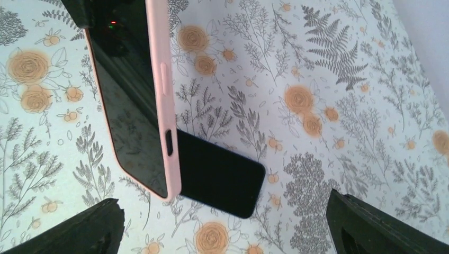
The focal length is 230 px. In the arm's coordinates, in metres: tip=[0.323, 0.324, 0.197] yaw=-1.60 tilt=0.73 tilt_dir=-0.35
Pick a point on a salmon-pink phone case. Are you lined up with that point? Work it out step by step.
Salmon-pink phone case: at (154, 13)
Spot straight below the gripper: (190, 193)
Gap right in the image ≈ -0.037 m
Gap up in the image ≈ 0.089 m
Image right, in the arm's axes = (cos(yaw), sin(yaw)) = (cos(-1.60), sin(-1.60)) = (-0.029, -1.000)
Image up, in the arm's axes = (-sin(yaw), cos(yaw)) = (1.000, -0.029)
Move = gap right * image right + gap up * image up = -0.037 * (-0.029, -1.000) + 0.089 * (1.000, -0.029) = (0.090, 0.034) m
Goal = tip + move = (0.323, 0.324) + (0.090, 0.034) = (0.413, 0.358) m
Length of the move = sqrt(0.090^2 + 0.034^2) = 0.096 m
Lined up (within 0.02 m)? 0.096 >= 0.02, so no
